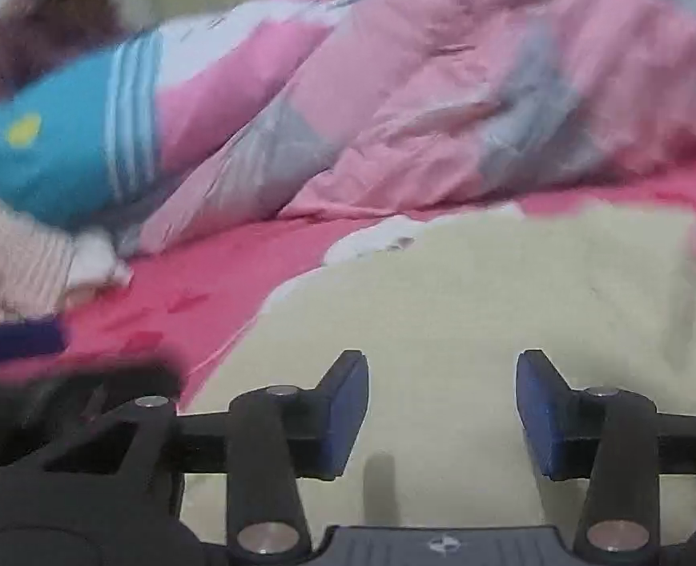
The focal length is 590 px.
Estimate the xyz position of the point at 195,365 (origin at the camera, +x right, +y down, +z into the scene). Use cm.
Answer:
(-11.1, 6.0, 42.4)

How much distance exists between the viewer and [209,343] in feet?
1.505

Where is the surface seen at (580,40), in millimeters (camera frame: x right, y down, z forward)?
(235, -249, 547)

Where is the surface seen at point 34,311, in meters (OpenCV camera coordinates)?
(-0.346, 0.039, 0.593)

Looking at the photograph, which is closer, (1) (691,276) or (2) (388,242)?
(1) (691,276)

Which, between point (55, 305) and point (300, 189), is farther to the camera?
point (300, 189)

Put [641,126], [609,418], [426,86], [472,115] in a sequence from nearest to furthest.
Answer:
[609,418]
[641,126]
[472,115]
[426,86]

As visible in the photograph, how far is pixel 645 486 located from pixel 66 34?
1.230m

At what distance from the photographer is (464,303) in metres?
0.266

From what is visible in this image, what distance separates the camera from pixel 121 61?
2.545ft

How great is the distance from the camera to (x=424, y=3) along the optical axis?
76.7cm

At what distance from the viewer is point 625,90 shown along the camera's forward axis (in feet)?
1.659

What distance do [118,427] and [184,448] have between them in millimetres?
11

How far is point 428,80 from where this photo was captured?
0.719 m

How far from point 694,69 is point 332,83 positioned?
455 mm

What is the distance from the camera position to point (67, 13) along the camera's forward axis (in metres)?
1.010

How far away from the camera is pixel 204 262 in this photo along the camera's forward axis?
26.47 inches

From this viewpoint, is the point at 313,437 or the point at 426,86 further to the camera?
the point at 426,86

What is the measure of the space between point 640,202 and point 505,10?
39.1cm

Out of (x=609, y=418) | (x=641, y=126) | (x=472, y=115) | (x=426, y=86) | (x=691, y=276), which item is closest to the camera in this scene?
(x=609, y=418)

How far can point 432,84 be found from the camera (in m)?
0.709

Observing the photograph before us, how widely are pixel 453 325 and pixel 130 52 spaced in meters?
0.739

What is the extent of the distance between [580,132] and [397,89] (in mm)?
287
